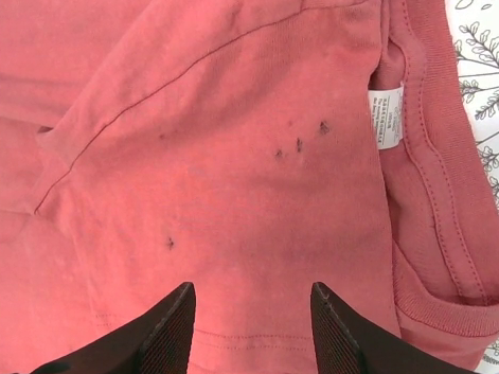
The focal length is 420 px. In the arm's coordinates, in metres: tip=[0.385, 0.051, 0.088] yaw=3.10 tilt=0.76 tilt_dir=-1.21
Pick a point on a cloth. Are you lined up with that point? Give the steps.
Cloth: pixel (129, 140)
Spot straight below the gripper: (298, 254)
Error right in the picture ≈ -0.084 m
Error up in the picture ≈ 0.056 m
Picture right, in the arm's axes = (cos(yaw), sin(yaw)) = (cos(3.10), sin(3.10)) = (-0.999, 0.042)
Picture up, in the arm's axes = (-sin(yaw), cos(yaw)) = (-0.042, -0.999)
Move = error right × picture right + error up × picture up = -0.084 × (-0.999, 0.042) + 0.056 × (-0.042, -0.999) = (0.082, -0.059) m
Target = tip + move = (0.385, 0.051) + (0.082, -0.059) = (0.467, -0.008) m
Distance to move = √(0.082² + (-0.059)²) = 0.101 m
Lined up (within 0.02 m)? 0.101 ≥ 0.02, so no
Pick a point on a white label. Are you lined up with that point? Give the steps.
White label: pixel (386, 103)
Spot straight below the gripper: (298, 254)
Error right in the picture ≈ 0.039 m
Error up in the picture ≈ 0.069 m
Picture right, in the arm's axes = (cos(yaw), sin(yaw)) = (cos(3.10), sin(3.10)) = (-0.999, 0.042)
Picture up, in the arm's axes = (-sin(yaw), cos(yaw)) = (-0.042, -0.999)
Move = error right × picture right + error up × picture up = 0.039 × (-0.999, 0.042) + 0.069 × (-0.042, -0.999) = (-0.042, -0.067) m
Target = tip + move = (0.385, 0.051) + (-0.042, -0.067) = (0.343, -0.016) m
Distance to move = √((-0.042)² + (-0.067)²) = 0.079 m
Lined up (within 0.02 m)? 0.079 ≥ 0.02, so no
